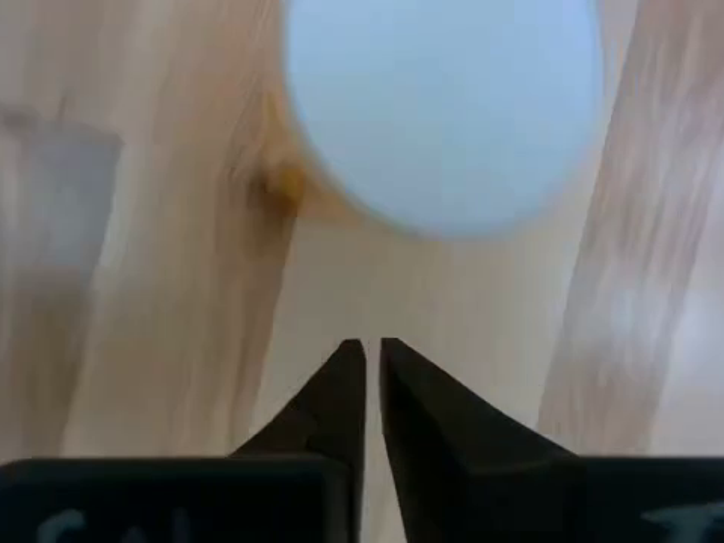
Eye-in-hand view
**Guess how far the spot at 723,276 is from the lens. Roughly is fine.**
Somewhere near 17 cm.

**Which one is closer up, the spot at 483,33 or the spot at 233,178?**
The spot at 483,33 is nearer the lens.

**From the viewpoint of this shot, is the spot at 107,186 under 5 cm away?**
No.

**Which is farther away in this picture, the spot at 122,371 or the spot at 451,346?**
Looks like the spot at 451,346.

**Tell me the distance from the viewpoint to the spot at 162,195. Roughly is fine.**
It's about 11 cm away.

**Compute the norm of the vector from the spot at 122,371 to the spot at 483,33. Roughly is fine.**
10 cm or so.

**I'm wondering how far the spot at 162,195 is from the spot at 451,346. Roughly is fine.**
They're about 9 cm apart.

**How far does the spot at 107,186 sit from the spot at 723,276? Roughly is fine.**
Best guess: 19 cm.

